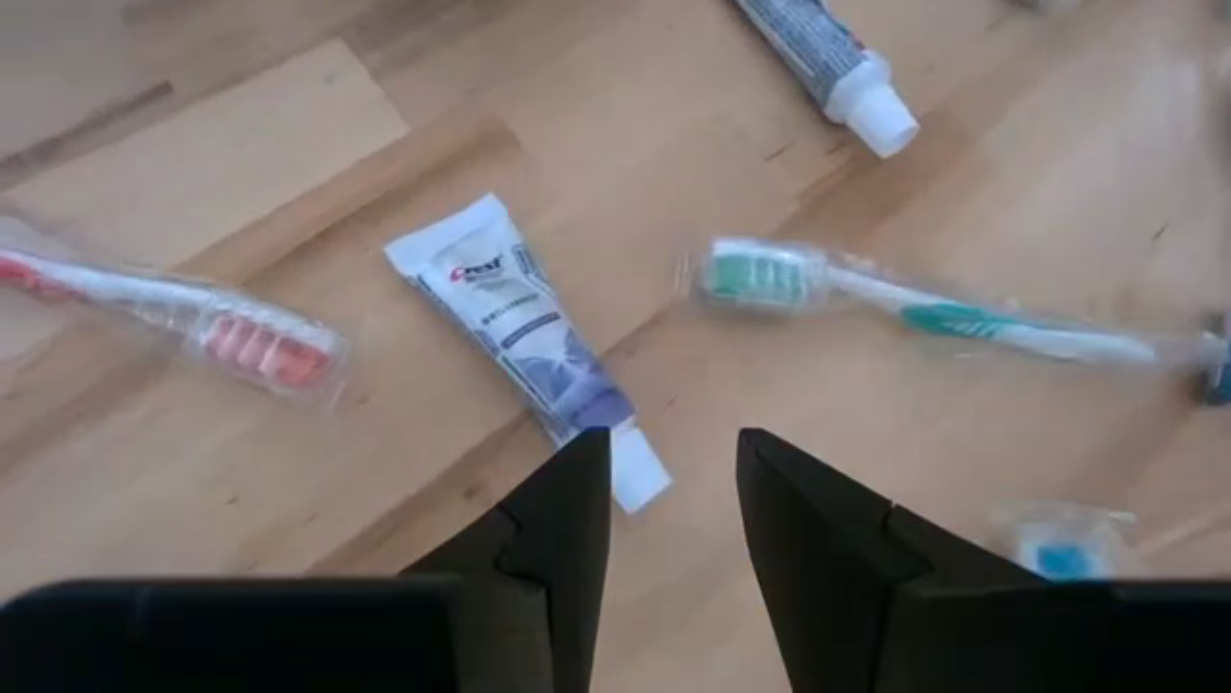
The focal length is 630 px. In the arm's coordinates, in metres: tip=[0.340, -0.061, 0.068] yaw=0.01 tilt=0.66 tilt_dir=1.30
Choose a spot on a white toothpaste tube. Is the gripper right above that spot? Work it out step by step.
White toothpaste tube: pixel (464, 258)
Spot straight below the gripper: (614, 484)
Offset right in the picture ~ -0.042 m
Offset up in the picture ~ 0.062 m
Picture right, in the arm's axes = (cos(yaw), sin(yaw)) = (cos(0.01), sin(0.01)) = (1.000, 0.010)
Picture up, in the arm's axes = (-sin(yaw), cos(yaw)) = (-0.010, 1.000)
Move = offset right * picture right + offset up * picture up = -0.042 * (1.000, 0.010) + 0.062 * (-0.010, 1.000) = (-0.043, 0.062) m
New position = tip + move = (0.340, -0.061) + (-0.043, 0.062) = (0.297, 0.001) m
Length of the move = sqrt((-0.043)**2 + 0.062**2) = 0.075 m
Lined up (within 0.02 m)? 0.075 >= 0.02, so no
